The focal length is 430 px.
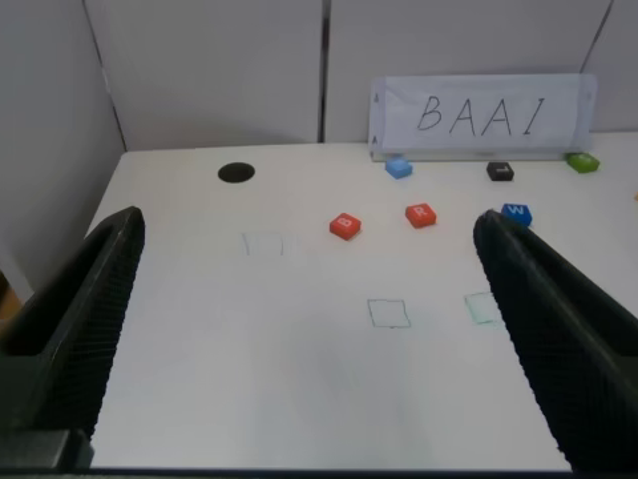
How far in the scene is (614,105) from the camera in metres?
0.774

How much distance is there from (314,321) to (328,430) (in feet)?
0.390

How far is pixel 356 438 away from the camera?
0.380 meters

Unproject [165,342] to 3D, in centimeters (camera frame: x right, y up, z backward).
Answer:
(-16.2, -10.9, -43.7)

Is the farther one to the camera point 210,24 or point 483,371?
point 210,24

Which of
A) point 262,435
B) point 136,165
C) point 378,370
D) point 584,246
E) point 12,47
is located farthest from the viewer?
point 136,165

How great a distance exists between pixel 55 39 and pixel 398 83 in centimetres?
50.9

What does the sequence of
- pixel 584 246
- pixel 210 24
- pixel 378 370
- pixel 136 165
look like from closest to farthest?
pixel 378 370 → pixel 584 246 → pixel 210 24 → pixel 136 165

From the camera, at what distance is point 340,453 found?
36.9cm

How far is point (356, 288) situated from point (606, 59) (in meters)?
0.565

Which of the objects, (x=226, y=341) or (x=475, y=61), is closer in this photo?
(x=226, y=341)

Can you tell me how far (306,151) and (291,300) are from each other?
1.059ft

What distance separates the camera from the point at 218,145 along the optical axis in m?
0.756

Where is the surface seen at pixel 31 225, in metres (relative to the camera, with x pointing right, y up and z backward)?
(-0.387, 0.019, -0.537)

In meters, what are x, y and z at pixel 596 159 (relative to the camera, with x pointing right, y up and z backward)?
(0.423, 0.124, -0.704)

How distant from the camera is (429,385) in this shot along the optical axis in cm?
42.2

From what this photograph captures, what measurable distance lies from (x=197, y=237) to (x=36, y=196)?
0.230m

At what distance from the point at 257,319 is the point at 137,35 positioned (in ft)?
1.580

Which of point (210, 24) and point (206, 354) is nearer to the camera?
point (206, 354)

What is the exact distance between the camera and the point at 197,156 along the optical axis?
70.8 centimetres

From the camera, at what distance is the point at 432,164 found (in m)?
0.710

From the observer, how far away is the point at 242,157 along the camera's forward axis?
27.88 inches

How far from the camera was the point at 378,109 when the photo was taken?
0.693 meters
